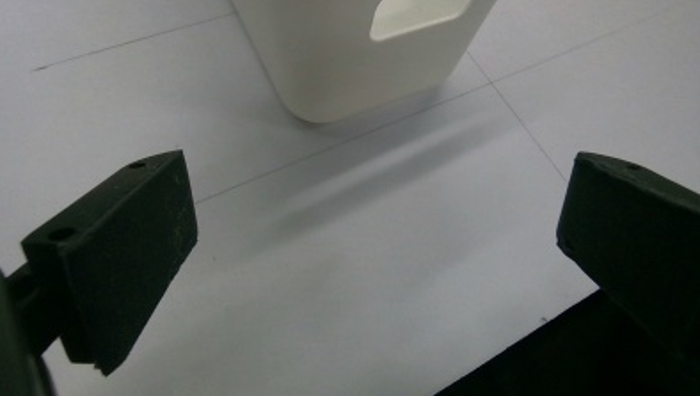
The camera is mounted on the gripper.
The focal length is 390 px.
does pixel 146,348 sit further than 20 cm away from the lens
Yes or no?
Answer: No.
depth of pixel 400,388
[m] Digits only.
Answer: 0.14
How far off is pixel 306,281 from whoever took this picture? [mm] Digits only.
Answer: 150
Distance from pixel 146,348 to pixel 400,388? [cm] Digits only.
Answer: 9
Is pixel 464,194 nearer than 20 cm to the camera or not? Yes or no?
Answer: Yes.
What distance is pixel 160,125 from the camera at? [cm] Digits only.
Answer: 17
